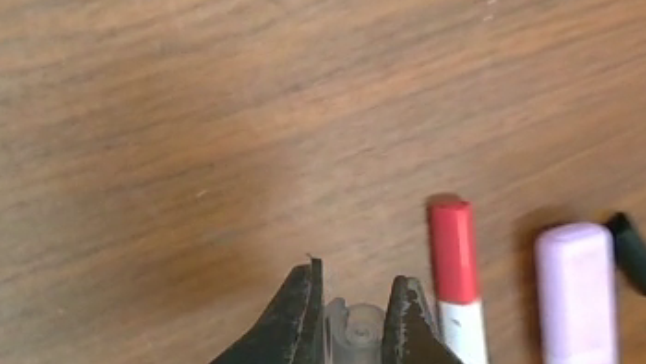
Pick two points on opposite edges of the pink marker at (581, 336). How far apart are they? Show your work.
Actual size ≈ 2.4 cm
Opposite edges: (544, 339), (618, 334)
Size in the image = sqrt((618 - 544)^2 + (339 - 334)^2) = 74 px
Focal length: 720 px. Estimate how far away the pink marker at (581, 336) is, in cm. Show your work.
Depth = focal length * actual size / size in the image = 720 * 2.4 / 74 = 23.4 cm
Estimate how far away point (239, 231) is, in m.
0.206
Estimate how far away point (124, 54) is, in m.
0.190
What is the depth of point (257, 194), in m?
0.206
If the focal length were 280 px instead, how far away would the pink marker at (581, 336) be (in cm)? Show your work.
Depth = focal length * actual size / size in the image = 280 * 2.4 / 74 = 9.1 cm
